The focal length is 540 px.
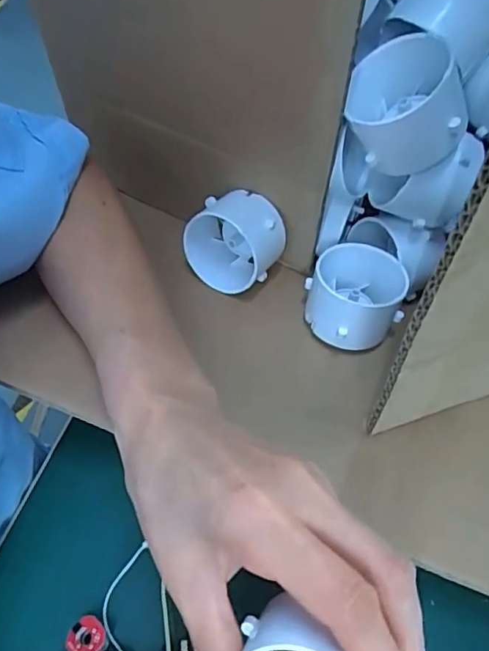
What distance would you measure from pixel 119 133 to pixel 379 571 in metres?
0.299

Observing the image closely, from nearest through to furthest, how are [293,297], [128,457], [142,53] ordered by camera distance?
[128,457] → [142,53] → [293,297]

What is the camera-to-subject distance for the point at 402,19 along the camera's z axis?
0.856 ft

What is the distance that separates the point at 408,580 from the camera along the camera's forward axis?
6.47 inches

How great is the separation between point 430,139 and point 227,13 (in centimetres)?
10.2

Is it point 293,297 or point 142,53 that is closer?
point 142,53

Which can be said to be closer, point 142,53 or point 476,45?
point 476,45

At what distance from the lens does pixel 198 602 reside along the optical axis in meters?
0.184

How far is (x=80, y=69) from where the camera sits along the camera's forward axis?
32.8 centimetres

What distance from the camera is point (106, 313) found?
250mm

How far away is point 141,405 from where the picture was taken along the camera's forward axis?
22.1cm

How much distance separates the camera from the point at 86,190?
0.974 feet

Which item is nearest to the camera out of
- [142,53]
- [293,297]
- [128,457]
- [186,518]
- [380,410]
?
[186,518]

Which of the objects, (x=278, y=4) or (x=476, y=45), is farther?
(x=476, y=45)

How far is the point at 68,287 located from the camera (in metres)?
0.275

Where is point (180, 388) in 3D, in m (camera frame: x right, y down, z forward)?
(-0.028, 0.028, 0.234)

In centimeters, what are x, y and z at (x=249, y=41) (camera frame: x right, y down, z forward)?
(0.2, -11.1, 22.6)

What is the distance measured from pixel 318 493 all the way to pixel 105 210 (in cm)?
18.8

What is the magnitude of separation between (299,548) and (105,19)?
0.859 feet

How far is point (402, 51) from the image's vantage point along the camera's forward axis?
0.261 meters

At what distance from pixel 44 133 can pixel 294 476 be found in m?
0.223

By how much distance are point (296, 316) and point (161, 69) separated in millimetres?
149

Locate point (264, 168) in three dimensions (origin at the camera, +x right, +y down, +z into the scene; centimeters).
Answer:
(1.1, -8.5, 30.8)
